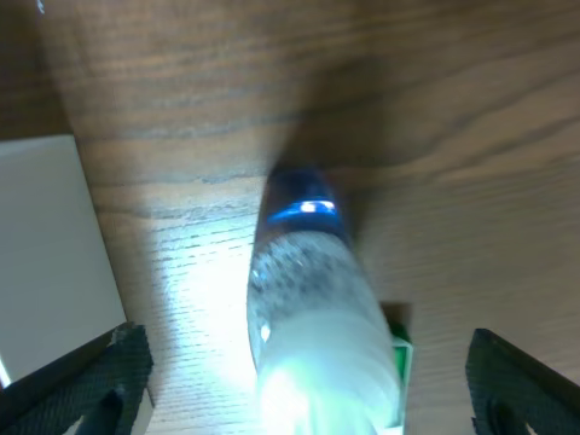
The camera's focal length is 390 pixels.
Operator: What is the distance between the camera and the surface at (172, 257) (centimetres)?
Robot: 23.0 centimetres
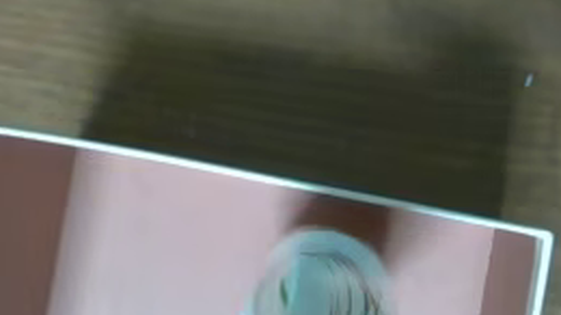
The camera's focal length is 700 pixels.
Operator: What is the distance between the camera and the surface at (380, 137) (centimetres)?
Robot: 30.0 centimetres
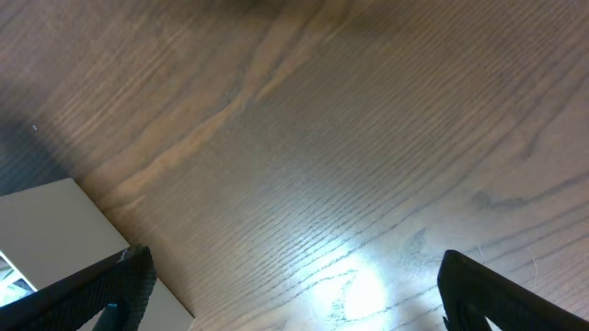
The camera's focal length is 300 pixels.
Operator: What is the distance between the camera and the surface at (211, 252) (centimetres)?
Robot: 29.0 centimetres
